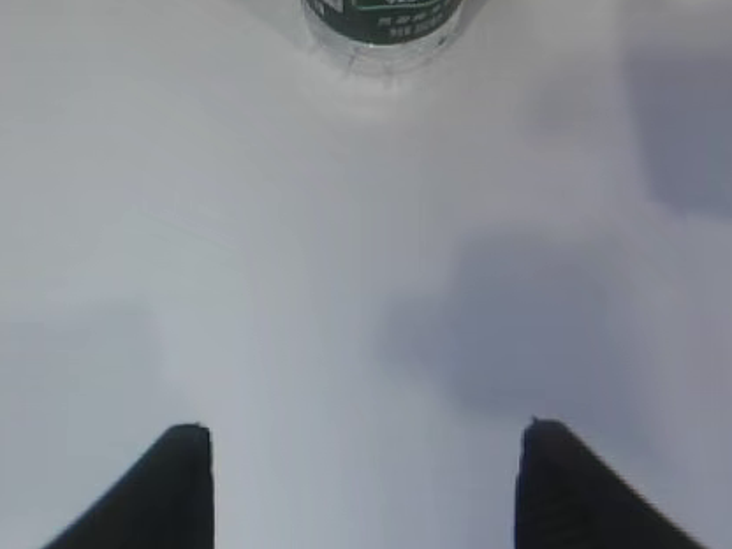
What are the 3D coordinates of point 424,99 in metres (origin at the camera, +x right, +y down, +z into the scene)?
(0.022, -0.066, 0.327)

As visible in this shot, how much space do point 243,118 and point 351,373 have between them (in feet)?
0.343

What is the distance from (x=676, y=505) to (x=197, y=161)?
0.203 metres

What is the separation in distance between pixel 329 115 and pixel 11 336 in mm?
138

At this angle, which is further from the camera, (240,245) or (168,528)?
(240,245)

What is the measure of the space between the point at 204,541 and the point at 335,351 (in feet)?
0.610

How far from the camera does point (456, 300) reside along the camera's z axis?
1.000 feet

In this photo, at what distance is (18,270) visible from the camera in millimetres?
304

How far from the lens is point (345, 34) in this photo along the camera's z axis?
0.983 ft

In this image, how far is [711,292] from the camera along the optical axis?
30.8 cm

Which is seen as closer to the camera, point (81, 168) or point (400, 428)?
point (400, 428)

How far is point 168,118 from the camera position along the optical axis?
0.322 m

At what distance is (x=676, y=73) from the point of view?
0.333m

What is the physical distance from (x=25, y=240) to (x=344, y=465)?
0.454 ft

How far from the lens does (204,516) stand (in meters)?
0.112

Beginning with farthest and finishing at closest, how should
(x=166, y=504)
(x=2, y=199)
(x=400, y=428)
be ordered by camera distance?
(x=2, y=199)
(x=400, y=428)
(x=166, y=504)

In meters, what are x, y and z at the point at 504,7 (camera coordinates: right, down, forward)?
(0.054, -0.105, 0.339)

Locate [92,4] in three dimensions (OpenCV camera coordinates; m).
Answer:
(-0.107, -0.105, 0.335)

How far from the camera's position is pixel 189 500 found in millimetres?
103

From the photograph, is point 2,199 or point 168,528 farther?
point 2,199

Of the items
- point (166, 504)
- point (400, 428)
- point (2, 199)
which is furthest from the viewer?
point (2, 199)

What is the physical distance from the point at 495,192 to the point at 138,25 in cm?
15.2

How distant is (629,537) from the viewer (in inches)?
3.49
